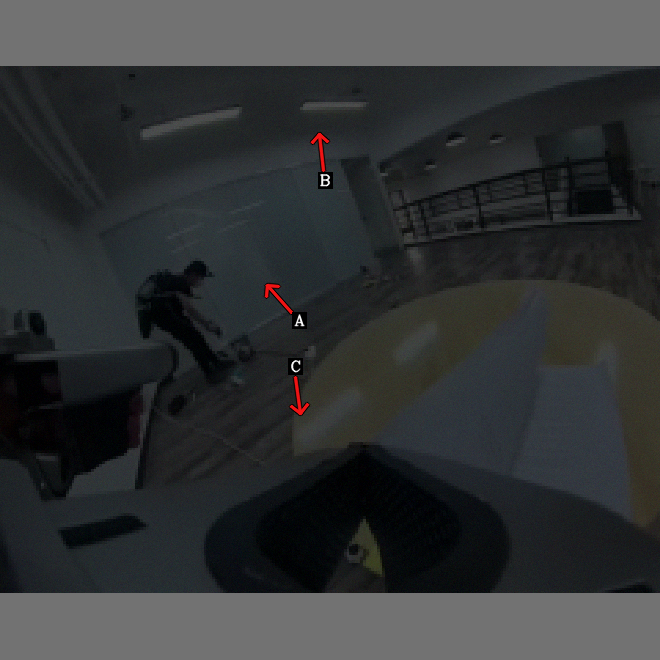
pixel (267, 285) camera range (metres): 4.2
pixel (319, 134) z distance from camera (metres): 4.2
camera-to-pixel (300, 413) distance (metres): 0.4
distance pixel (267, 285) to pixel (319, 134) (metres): 3.1
